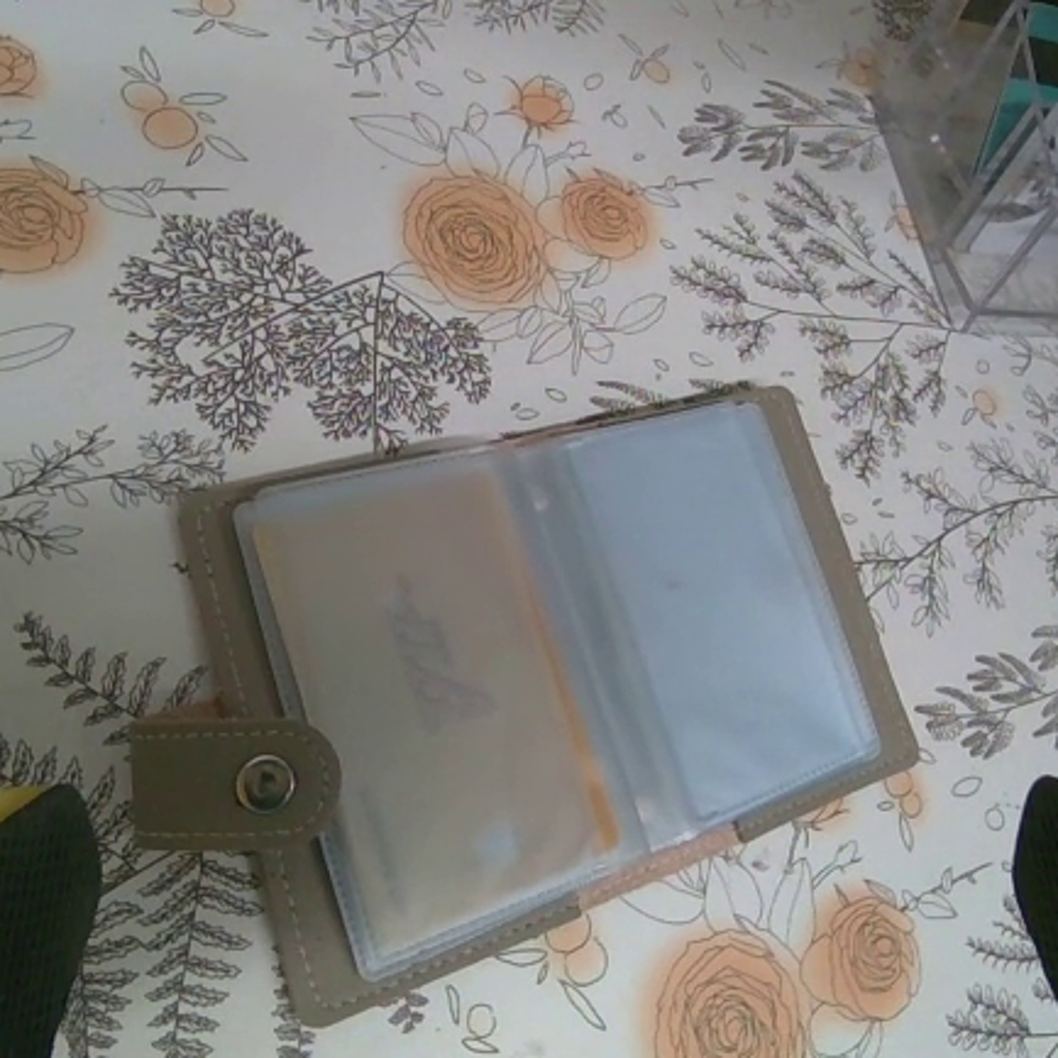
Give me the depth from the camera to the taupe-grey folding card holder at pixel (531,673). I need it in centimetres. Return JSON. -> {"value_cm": 20.3}
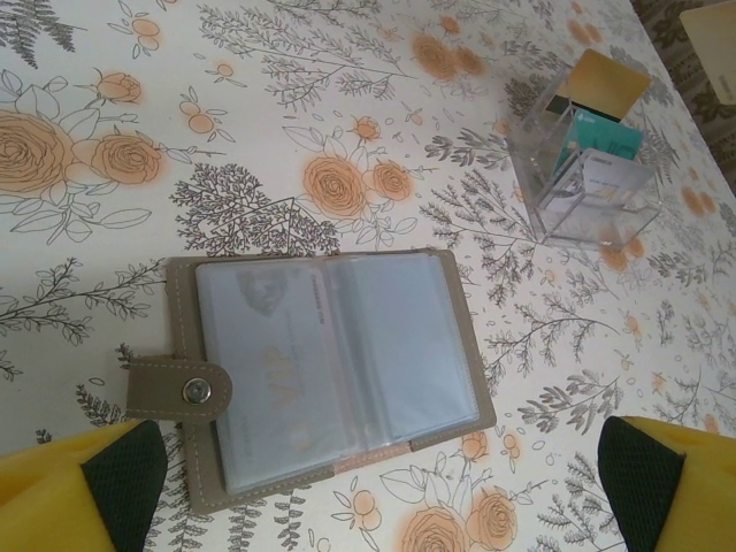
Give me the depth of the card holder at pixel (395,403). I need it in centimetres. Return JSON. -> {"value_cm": 21.5}
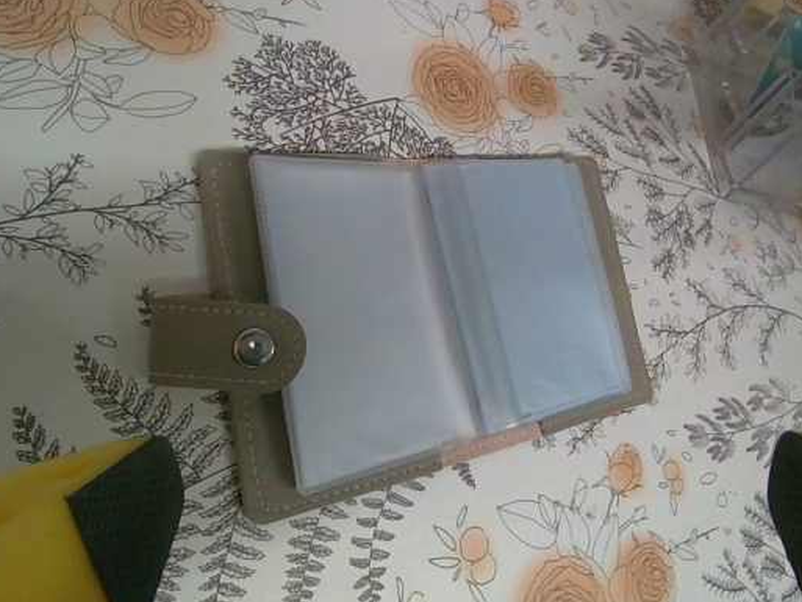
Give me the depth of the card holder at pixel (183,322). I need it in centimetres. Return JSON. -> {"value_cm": 14.4}
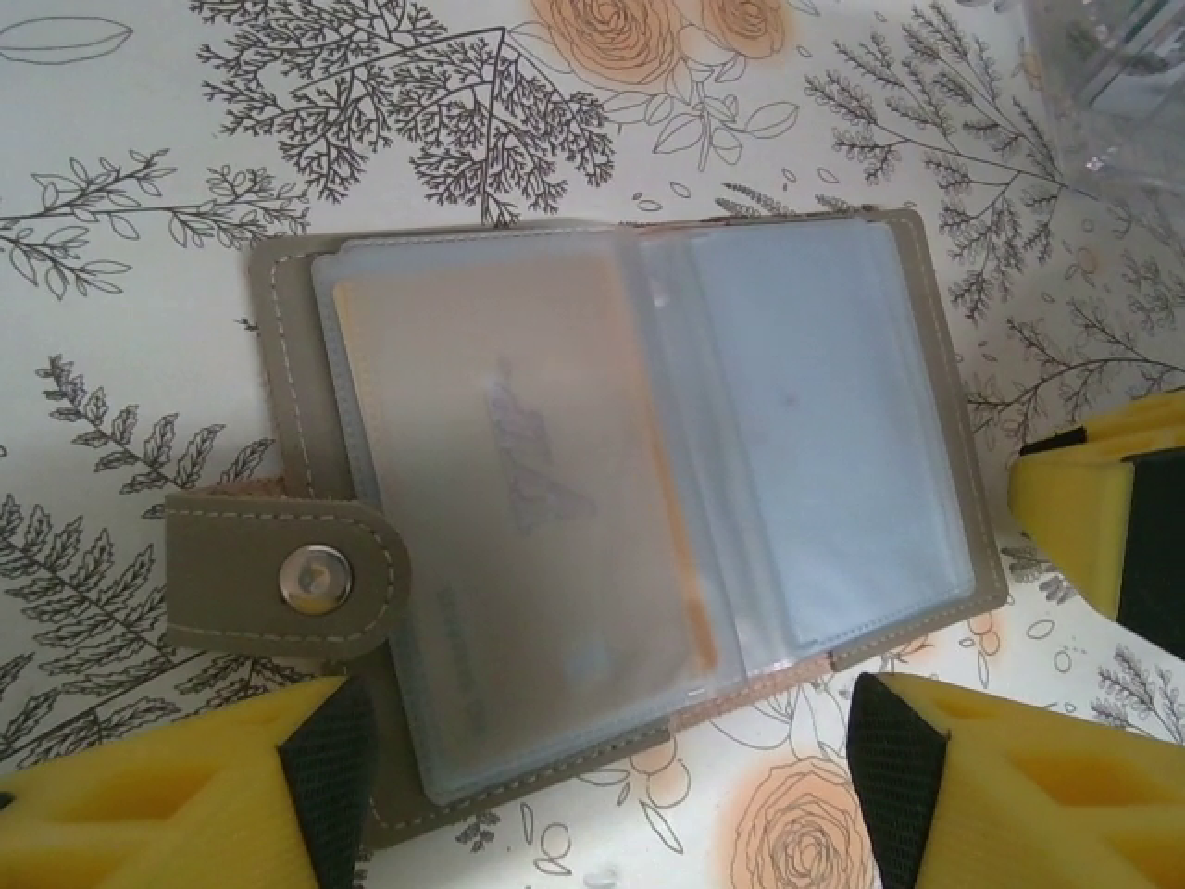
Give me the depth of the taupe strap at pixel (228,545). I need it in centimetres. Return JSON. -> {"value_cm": 10.2}
